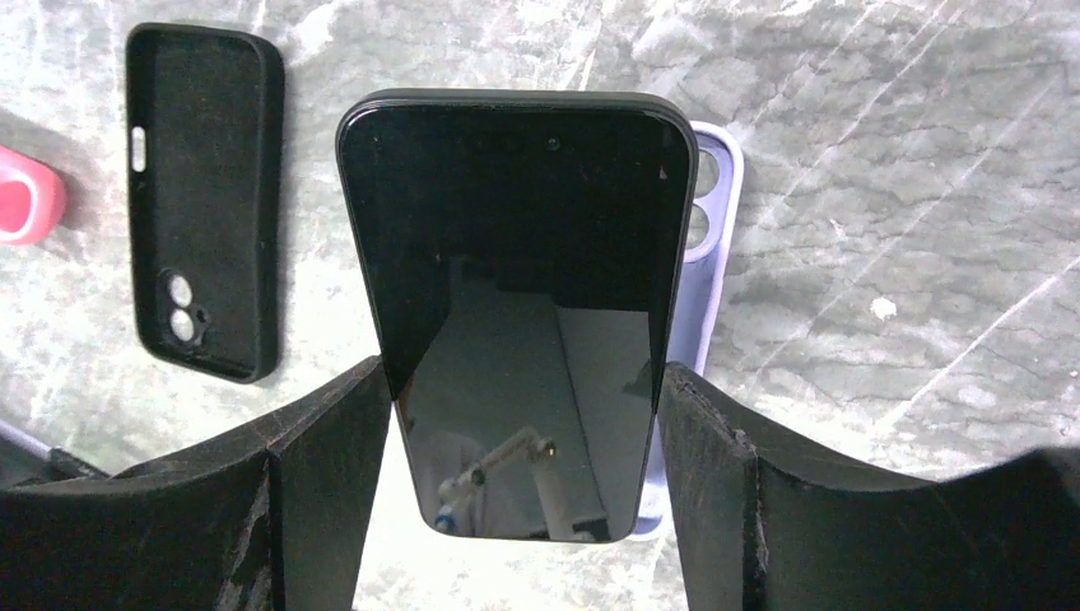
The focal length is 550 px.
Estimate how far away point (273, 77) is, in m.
0.221
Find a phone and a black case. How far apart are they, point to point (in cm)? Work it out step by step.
Phone: at (518, 190), depth ≈ 11.4 cm
Black case: at (204, 73), depth ≈ 23.3 cm
Difference in the image plane ≈ 16.0 cm
Depth difference = 23.3 − 11.4 = 11.9 cm
Distance = √(difference in the image plane² + depth difference²) = √(16.0² + 11.9²) = 19.9 cm
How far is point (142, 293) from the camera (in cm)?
26.3
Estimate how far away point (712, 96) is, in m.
0.180
